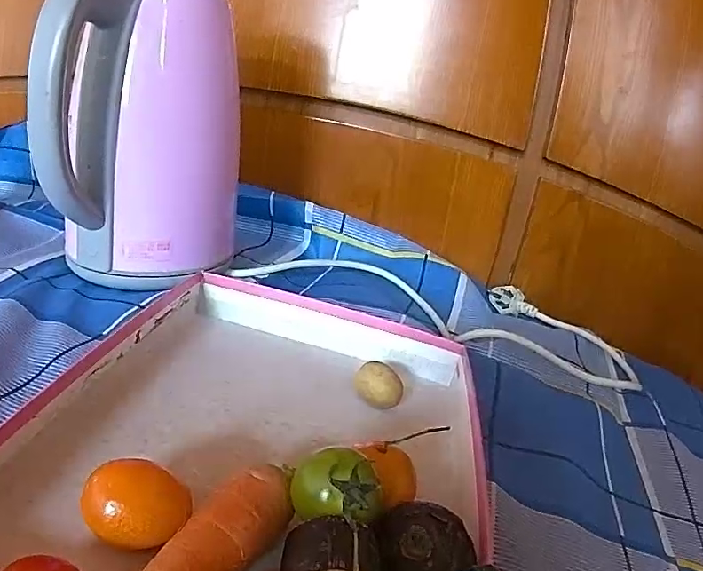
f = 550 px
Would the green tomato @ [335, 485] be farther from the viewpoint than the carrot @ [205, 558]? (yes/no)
Yes
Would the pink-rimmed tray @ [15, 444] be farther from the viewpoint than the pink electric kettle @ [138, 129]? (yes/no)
No
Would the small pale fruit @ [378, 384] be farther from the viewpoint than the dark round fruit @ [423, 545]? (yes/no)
Yes
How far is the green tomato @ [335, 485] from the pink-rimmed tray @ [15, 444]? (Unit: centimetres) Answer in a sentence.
The real-world distance between the green tomato @ [335, 485] and the pink-rimmed tray @ [15, 444] is approximately 12.6 centimetres.
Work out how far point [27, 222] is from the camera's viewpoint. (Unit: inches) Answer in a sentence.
The z-distance from the camera to point [27, 222] is 19.1 inches.
